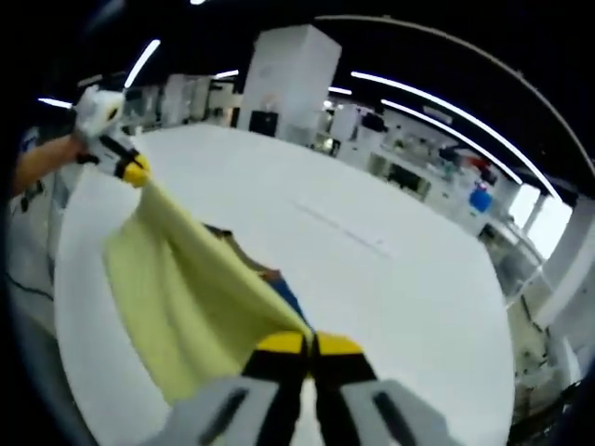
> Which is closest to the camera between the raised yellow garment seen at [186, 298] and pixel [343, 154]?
the raised yellow garment seen at [186, 298]
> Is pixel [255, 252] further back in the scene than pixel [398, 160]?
no
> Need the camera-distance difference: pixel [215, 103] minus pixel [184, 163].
3.18 m
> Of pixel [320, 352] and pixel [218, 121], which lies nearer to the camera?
pixel [320, 352]
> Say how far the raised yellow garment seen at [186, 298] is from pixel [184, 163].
0.59 m
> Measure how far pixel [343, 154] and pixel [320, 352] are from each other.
2.45 m
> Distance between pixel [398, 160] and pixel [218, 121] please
4.16 m
